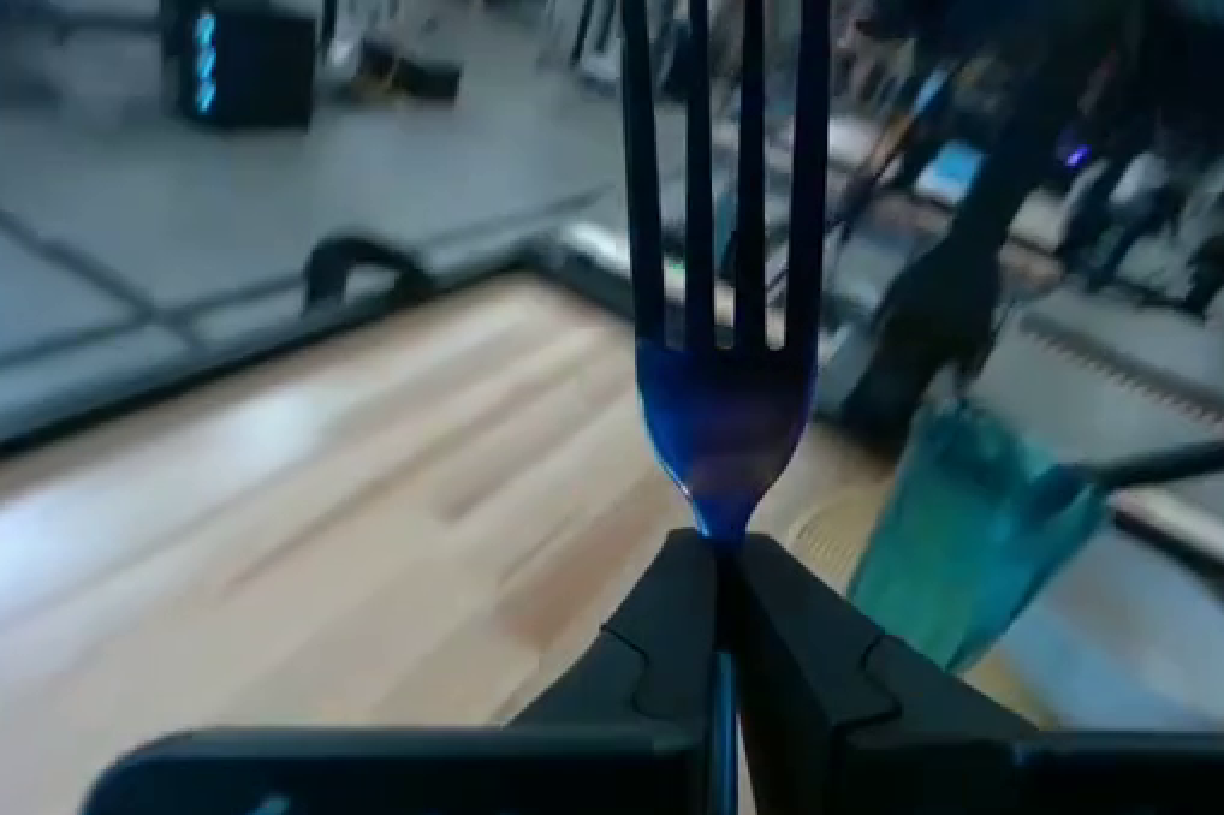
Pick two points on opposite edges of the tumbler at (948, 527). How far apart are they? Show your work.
Actual span ≈ 7.6 cm
Edge pixels: (892, 488), (1038, 590)
Apparent span = √((1038 - 892)² + (590 - 488)²) = 178 px
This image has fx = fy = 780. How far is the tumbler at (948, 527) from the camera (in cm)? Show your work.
Depth = focal length · actual span / apparent span = 780 · 7.6 / 178 = 33.3 cm
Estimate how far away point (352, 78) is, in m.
3.71
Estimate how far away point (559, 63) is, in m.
5.04
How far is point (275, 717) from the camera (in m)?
0.33
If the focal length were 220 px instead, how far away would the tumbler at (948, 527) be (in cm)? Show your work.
Depth = focal length · actual span / apparent span = 220 · 7.6 / 178 = 9.4 cm
